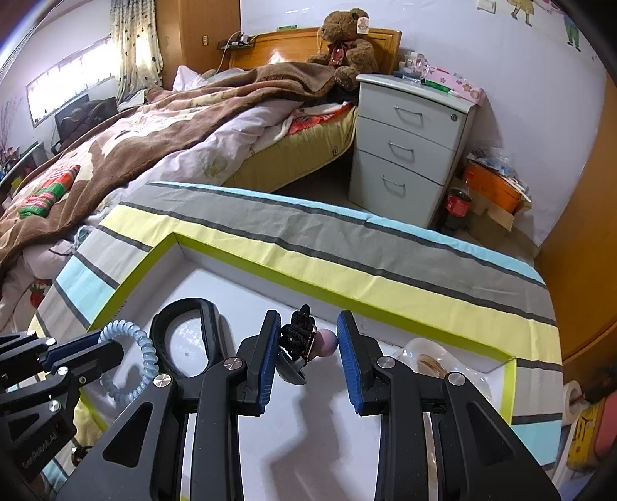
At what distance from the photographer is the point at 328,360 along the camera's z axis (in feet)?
0.47

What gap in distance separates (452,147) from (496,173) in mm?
375

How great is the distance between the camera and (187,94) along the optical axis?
95.4 cm

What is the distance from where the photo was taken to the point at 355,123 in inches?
31.08

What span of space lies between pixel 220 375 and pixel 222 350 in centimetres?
6.5

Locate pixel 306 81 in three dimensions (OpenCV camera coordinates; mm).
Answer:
(0, -711, 755)

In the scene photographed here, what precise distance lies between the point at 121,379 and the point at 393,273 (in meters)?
0.23

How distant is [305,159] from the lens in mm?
751

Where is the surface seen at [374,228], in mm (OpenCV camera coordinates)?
(65, -30, 222)

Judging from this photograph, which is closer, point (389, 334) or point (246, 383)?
point (246, 383)

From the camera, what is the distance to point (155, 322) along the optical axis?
5.45 inches

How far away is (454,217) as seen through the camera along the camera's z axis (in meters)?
0.83

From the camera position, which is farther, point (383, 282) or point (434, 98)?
point (434, 98)

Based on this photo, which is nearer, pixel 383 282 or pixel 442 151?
pixel 383 282

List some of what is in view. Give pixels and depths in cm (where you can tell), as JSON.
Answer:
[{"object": "white drawer chest", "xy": [409, 143], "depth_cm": 69.8}, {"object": "bright window", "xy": [69, 77]}, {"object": "white wall", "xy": [521, 96]}, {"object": "teddy bear", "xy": [347, 46]}, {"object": "bed", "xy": [162, 127], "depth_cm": 66.3}]

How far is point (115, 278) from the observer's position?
0.18m

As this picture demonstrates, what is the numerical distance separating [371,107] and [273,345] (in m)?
0.87

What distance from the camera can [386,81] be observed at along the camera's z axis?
23.57 inches
